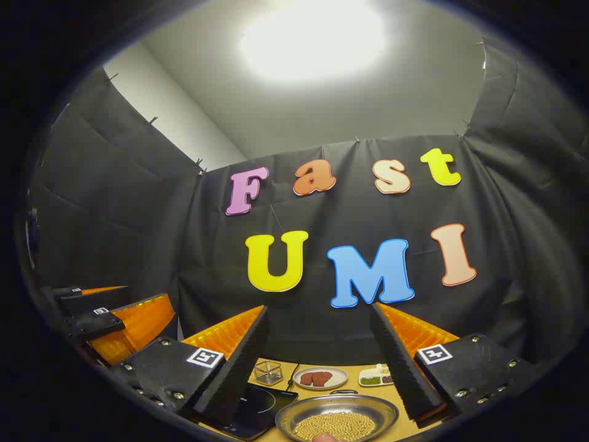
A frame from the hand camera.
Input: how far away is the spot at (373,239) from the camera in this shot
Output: About 0.817 metres.
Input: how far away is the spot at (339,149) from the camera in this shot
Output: About 1.150 metres.
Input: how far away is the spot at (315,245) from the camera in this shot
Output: About 0.896 metres.
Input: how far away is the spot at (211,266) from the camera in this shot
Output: About 0.970 metres.
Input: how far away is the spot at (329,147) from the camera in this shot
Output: About 1.186 metres.
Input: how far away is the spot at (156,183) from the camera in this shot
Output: About 1.057 metres.
